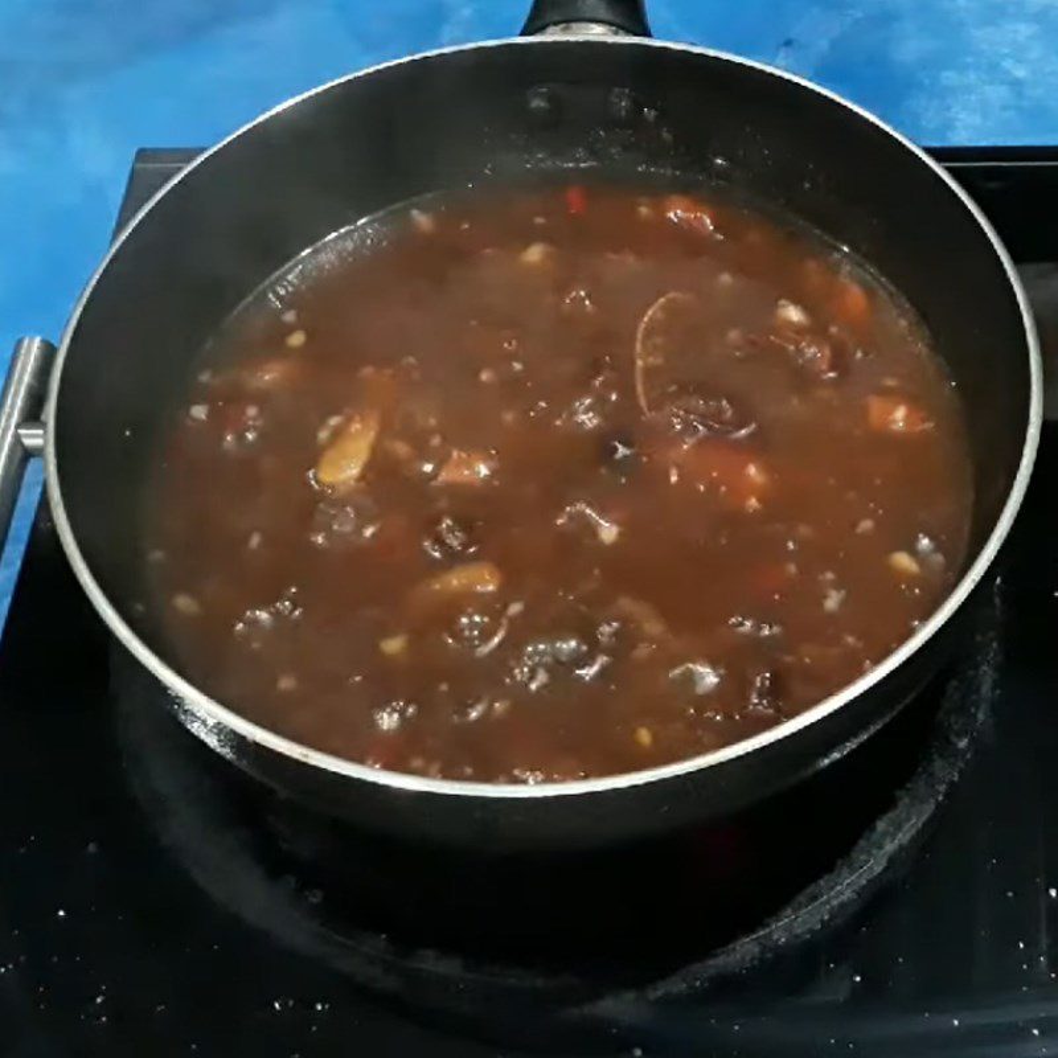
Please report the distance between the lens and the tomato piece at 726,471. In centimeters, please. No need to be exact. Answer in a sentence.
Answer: The distance between the lens and the tomato piece at 726,471 is 71 cm.
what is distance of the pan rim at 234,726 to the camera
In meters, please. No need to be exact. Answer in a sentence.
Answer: The estimated depth of the pan rim at 234,726 from the camera is 0.60 m.
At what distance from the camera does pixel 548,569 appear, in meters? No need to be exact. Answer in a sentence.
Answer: The depth of pixel 548,569 is 0.69 m.
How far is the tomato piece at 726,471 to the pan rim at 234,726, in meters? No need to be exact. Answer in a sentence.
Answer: The tomato piece at 726,471 and the pan rim at 234,726 sit about 0.19 m from each other.
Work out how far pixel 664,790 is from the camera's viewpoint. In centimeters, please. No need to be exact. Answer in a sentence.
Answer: The z-distance from the camera to pixel 664,790 is 59 cm.
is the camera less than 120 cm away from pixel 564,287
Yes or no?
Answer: Yes.
